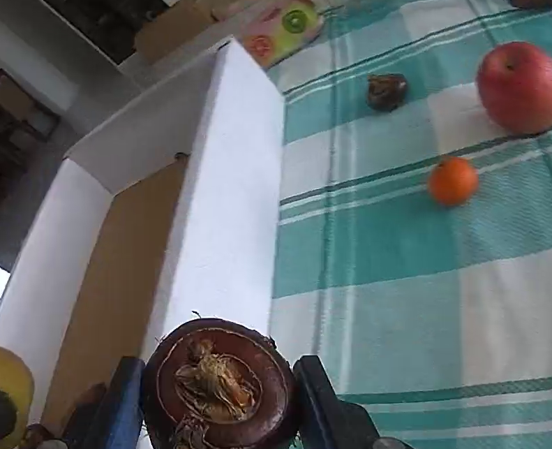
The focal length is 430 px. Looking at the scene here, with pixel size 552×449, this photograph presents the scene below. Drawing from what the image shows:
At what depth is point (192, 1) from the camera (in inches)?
99.95

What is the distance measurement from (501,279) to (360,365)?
10.3 cm

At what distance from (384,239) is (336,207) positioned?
59mm

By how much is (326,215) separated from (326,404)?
10.37 inches

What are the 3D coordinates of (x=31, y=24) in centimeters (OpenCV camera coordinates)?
(-244.9, -216.1, 361.5)

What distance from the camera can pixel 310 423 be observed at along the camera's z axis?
0.301 feet

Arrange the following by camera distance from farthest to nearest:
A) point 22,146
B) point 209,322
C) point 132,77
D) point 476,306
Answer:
point 22,146 → point 132,77 → point 476,306 → point 209,322

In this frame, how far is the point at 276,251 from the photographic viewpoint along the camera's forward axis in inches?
14.02

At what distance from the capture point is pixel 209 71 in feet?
1.463

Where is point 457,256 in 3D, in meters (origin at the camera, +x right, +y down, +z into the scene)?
(0.117, 0.019, 0.260)

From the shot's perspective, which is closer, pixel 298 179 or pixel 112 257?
pixel 298 179

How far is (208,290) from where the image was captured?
10.42 inches

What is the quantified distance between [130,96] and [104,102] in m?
0.549

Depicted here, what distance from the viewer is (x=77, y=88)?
424.9 cm

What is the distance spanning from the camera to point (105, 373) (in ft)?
1.264

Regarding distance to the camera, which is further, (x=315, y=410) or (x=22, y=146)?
(x=22, y=146)

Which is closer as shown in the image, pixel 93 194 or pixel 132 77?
pixel 93 194

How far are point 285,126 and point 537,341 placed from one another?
33.4cm

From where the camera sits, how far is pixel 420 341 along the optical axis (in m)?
0.242

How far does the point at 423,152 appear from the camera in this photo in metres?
0.324

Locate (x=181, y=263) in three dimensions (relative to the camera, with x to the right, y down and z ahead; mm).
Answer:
(-56, 23, 251)

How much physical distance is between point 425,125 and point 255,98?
0.169 m

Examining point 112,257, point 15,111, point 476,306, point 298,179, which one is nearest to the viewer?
point 476,306
